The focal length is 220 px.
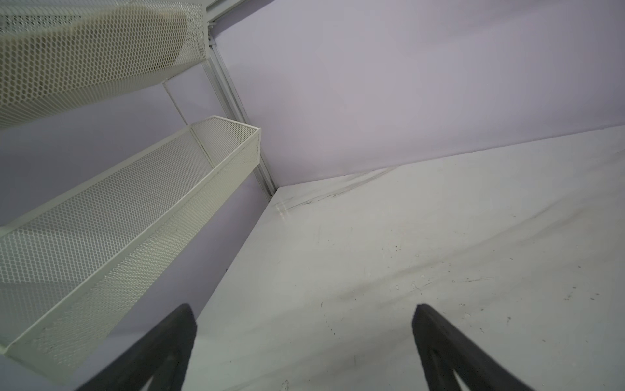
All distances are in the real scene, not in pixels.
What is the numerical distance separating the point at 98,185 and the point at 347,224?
1.170ft

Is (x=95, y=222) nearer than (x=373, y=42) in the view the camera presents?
Yes

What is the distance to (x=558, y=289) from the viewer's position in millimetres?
208

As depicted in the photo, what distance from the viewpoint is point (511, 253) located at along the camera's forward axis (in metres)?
0.250

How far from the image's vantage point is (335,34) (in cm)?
42.0

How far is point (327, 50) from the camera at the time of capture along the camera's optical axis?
43.7 cm

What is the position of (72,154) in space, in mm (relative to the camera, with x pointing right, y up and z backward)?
(-285, 43, -265)

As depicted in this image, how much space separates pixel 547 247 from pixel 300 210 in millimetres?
371

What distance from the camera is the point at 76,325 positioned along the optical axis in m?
0.163

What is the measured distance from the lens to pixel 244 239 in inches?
20.24

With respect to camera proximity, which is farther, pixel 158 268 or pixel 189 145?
pixel 189 145

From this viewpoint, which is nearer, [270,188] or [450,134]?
[450,134]

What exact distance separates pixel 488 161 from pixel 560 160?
83mm

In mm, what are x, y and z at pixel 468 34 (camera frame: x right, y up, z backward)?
(269, 247, -365)

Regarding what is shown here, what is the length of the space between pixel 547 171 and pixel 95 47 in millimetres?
566

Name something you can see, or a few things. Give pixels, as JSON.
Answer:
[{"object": "mesh shelf", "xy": [135, 220]}]

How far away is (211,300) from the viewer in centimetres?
36.9

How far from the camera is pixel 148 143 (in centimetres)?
34.6
